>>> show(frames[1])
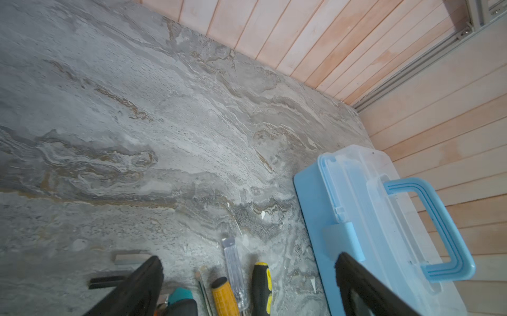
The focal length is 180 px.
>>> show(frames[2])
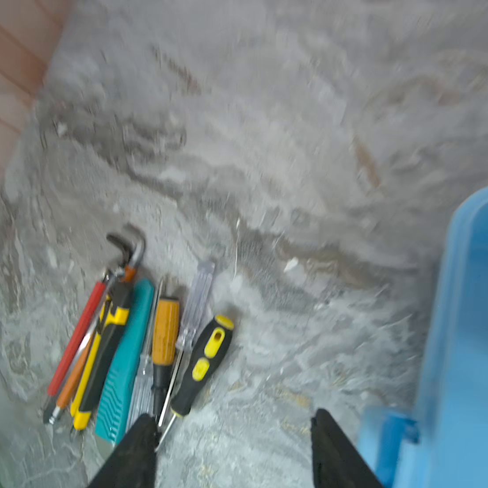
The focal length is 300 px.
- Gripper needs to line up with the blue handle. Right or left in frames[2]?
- left
